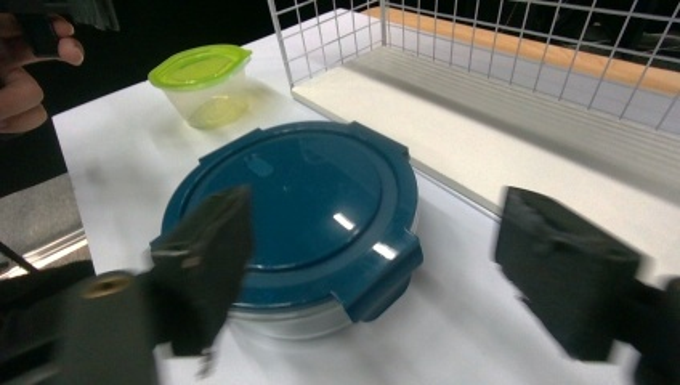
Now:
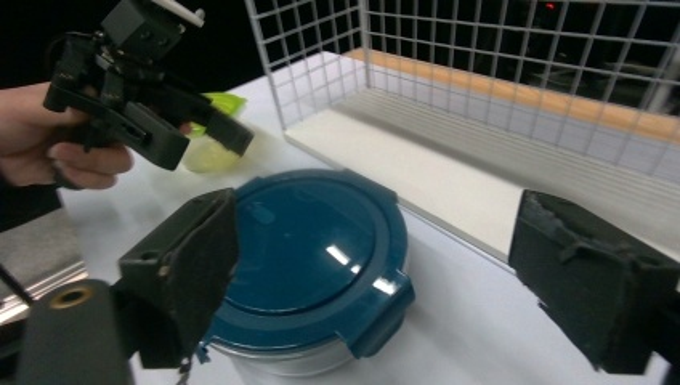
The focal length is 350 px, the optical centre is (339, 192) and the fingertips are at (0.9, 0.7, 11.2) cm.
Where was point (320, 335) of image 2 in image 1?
[315, 295]
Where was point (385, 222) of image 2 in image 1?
[394, 178]
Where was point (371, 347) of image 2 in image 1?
[370, 311]
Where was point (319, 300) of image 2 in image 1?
[317, 257]
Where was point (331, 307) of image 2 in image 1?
[329, 265]
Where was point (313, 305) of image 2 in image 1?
[310, 262]
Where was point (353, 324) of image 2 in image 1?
[351, 286]
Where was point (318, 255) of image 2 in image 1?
[318, 210]
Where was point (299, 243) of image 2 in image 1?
[297, 196]
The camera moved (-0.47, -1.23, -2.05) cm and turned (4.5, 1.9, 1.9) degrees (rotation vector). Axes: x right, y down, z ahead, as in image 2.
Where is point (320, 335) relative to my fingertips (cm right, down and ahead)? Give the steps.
In image 1: (315, 295)
Lens distortion: small
Corrected for the turn = (315, 295) rotated by (-4.5, -1.9, -1.9) degrees = (306, 327)
Shift in x = 306 − 320 = -14 px
Pixels from centre = 306 − 339 = -33 px
Depth = (focal length × move right − pixels from centre × move ahead) / shift = (350 × (-0.47) − (-33) × (-2.05)) / (-14) = (-164.5 − 67.65) / (-14) = -232.15 / (-14) = 16.6 cm
Right of the camera = (x − centre x) × depth / focal length = (320 − 339) × 16.6 / 350 = -0.9 cm
Down from the camera = (y − centre y) × depth / focal length = (335 − 192) × 16.6 / 350 = 6.8 cm
From the fingertips = (right, down, depth) − fingertips = (-0.9, 6.8, 16.6) − (0.9, 0.7, 11.2) = (-1.8, 6.1, 5.4) cm
Between the fingers? no
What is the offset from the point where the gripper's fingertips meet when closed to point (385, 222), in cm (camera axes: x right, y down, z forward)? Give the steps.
In image 1: (394, 178)
Lens distortion: small
Corrected for the turn = (394, 178) rotated by (-4.5, -1.9, -1.9) degrees = (382, 204)
Shift in y = 204 − 222 = -18 px
Pixels from centre = 204 − 192 = 12 px
Depth = (focal length × move down − pixels from centre × move ahead) / shift = (350 × (-1.23) − 12 × (-2.05)) / (-18) = (-430.5 − (-24.6)) / (-18) = -405.9 / (-18) = 22.5 cm
Right of the camera = (x − centre x) × depth / focal length = (385 − 339) × 22.5 / 350 = 3.0 cm
Down from the camera = (y − centre y) × depth / focal length = (222 − 192) × 22.5 / 350 = 1.9 cm
From the fingertips = (right, down, depth) − fingertips = (3.0, 1.9, 22.5) − (0.9, 0.7, 11.2) = (2.1, 1.2, 11.3) cm
Between the fingers? no
